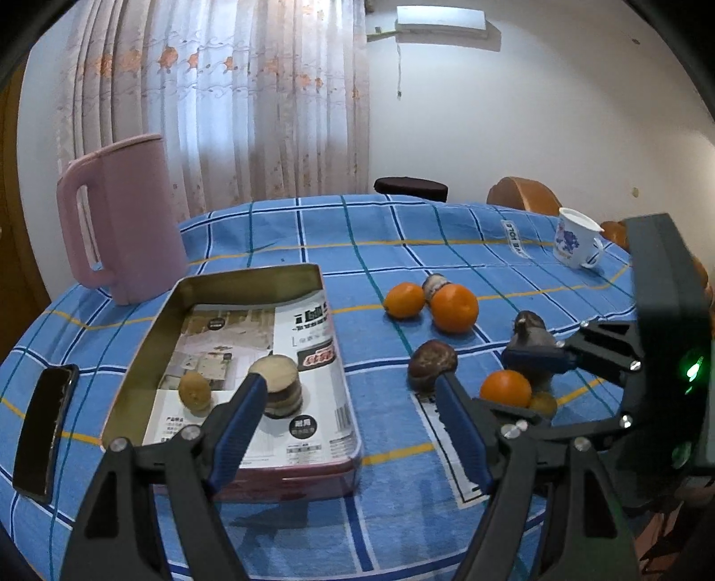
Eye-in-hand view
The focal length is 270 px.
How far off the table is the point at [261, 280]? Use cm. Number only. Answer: 2.9
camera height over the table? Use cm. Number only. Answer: 16.1
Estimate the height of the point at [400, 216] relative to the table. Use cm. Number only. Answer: 3.6
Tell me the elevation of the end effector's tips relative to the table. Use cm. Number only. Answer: 5.8
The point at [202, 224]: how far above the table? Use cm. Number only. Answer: 4.0
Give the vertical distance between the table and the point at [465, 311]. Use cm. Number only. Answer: 2.7
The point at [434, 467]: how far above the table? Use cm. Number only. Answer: 0.0
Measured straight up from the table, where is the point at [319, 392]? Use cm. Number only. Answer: 0.0
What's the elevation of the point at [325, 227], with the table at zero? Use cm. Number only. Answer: 2.3
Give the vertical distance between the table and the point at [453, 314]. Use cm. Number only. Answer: 2.4
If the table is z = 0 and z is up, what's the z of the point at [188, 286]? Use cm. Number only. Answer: 3.5
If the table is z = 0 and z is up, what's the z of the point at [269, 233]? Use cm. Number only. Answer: 2.1
